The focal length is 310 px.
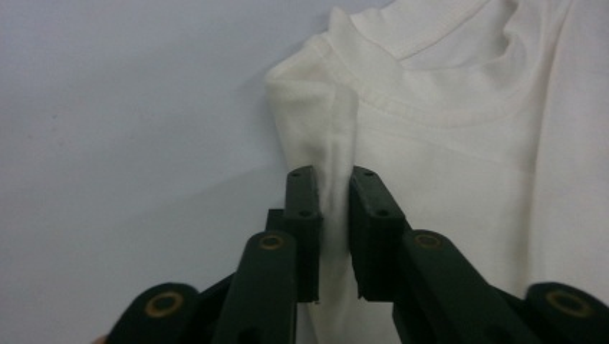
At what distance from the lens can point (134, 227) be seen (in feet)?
0.346

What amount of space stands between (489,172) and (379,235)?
3.04 inches

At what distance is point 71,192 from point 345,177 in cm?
9.4

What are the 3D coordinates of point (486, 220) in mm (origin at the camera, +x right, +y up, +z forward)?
(70, -18, 119)

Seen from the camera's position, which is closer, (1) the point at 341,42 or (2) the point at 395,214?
(2) the point at 395,214

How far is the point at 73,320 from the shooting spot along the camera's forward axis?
9.6cm

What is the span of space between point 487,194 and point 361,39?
81 millimetres

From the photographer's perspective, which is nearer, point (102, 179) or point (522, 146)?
point (102, 179)

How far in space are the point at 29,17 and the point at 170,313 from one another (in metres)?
0.140

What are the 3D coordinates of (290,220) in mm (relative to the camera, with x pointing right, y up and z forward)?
(-3, -11, 74)

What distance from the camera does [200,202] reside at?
0.361 feet

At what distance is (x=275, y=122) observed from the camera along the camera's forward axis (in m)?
0.110

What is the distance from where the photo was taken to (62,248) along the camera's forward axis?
0.101 metres

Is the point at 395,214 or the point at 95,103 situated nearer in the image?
the point at 395,214

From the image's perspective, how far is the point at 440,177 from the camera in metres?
0.122

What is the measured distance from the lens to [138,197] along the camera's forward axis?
108 millimetres

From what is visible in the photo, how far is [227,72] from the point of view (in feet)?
0.411

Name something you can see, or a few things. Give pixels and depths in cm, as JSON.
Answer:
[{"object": "shirt", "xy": [466, 165], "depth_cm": 12.4}]
